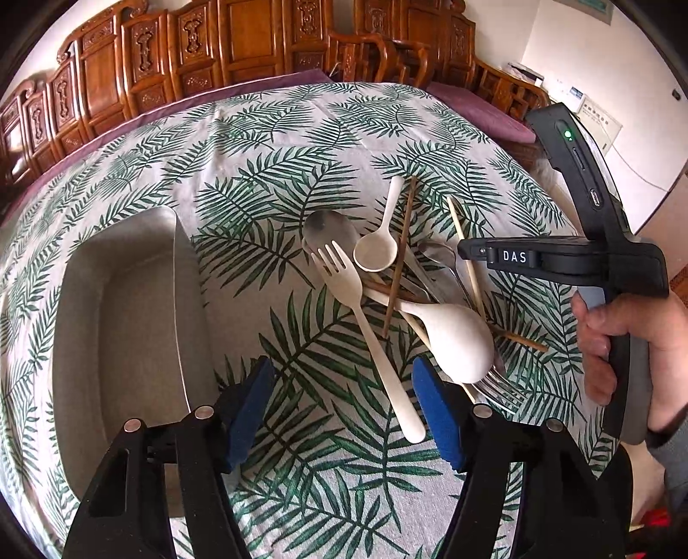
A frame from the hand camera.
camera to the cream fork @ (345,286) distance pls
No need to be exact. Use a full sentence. The cream fork @ (345,286) appears at a camera distance of 195 millimetres.
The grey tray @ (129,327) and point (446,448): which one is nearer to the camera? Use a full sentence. Of the two, the grey tray @ (129,327) and point (446,448), the one nearest the camera is point (446,448).
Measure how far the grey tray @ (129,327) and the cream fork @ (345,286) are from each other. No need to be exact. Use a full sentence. The vector from the grey tray @ (129,327) to the cream fork @ (345,286) has a length of 184 millimetres.
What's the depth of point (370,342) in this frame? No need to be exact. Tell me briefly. The distance from the camera to point (370,342) is 177 millimetres.
